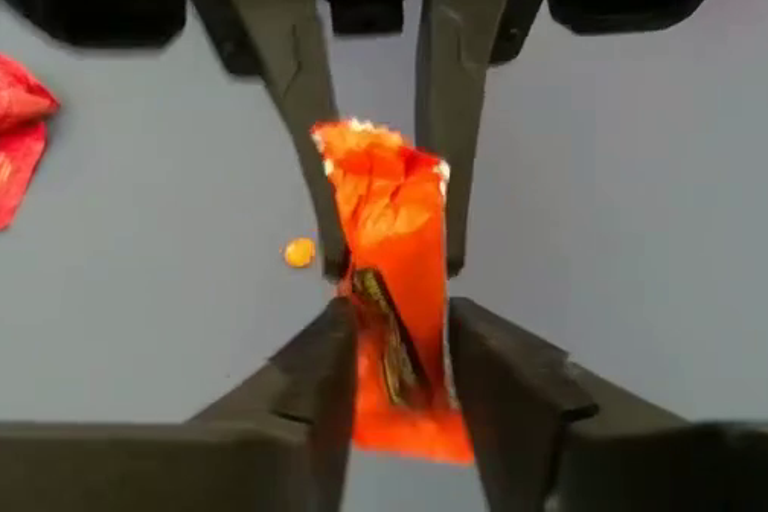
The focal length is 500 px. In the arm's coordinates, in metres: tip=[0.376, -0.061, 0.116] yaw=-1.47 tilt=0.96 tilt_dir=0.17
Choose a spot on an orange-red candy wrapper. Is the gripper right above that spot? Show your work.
Orange-red candy wrapper: pixel (387, 177)
Where the gripper would land: (401, 329)
Gap right in the picture ≈ -0.001 m
Gap up in the picture ≈ 0.018 m
Picture right, in the arm's axes = (cos(yaw), sin(yaw)) = (cos(-1.47), sin(-1.47)) = (0.101, -0.995)
Picture up, in the arm's axes = (-sin(yaw), cos(yaw)) = (0.995, 0.101)
Move = gap right × picture right + gap up × picture up = -0.001 × (0.101, -0.995) + 0.018 × (0.995, 0.101) = (0.018, 0.003) m
New position = tip + move = (0.376, -0.061) + (0.018, 0.003) = (0.394, -0.058) m
Distance to move = √(0.018² + 0.003²) = 0.018 m
Lined up (within 0.02 m)? 0.018 < 0.02, so yes
